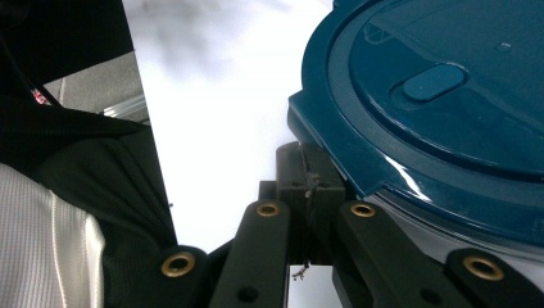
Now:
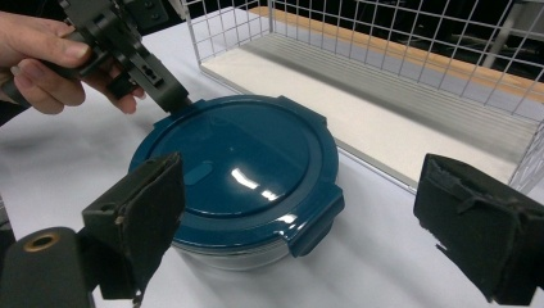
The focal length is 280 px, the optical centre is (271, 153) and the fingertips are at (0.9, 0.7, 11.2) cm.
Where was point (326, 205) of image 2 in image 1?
out of view
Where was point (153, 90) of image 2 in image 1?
out of view
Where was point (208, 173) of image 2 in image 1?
[456, 85]
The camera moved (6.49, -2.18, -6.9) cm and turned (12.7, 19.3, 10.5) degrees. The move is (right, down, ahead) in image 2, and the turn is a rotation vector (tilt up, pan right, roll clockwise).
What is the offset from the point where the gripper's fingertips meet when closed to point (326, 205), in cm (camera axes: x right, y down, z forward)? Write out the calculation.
In image 1: out of view, so can't triangulate
Depth: about 16.4 cm
Right of the camera = (x - centre x) * depth / focal length = (326 - 271) * 16.4 / 280 = 3.2 cm
Down from the camera = (y - centre y) * depth / focal length = (205 - 153) * 16.4 / 280 = 3.0 cm
From the fingertips = (right, down, depth) - fingertips = (3.2, 3.0, 16.4) - (0.9, 0.7, 11.2) = (2.3, 2.3, 5.2) cm
Between the fingers? no
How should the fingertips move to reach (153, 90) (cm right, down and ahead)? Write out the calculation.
In image 1: out of view, so can't triangulate
Depth: about 20.2 cm
Right of the camera = (x - centre x) * depth / focal length = (153 - 271) * 20.2 / 280 = -8.5 cm
Down from the camera = (y - centre y) * depth / focal length = (90 - 153) * 20.2 / 280 = -4.5 cm
From the fingertips = (right, down, depth) - fingertips = (-8.5, -4.5, 20.2) - (0.9, 0.7, 11.2) = (-9.4, -5.2, 9.0) cm
Between the fingers? no
